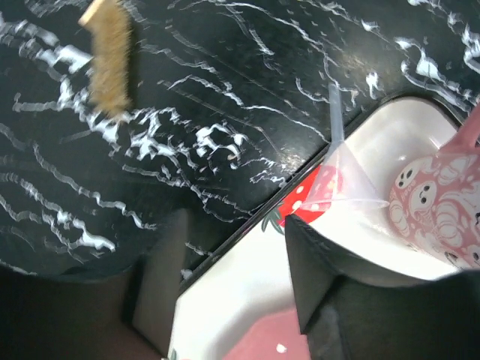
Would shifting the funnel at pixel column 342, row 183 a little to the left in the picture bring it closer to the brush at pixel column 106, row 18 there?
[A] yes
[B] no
A
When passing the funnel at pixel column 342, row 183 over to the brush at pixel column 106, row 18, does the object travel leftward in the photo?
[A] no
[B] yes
B
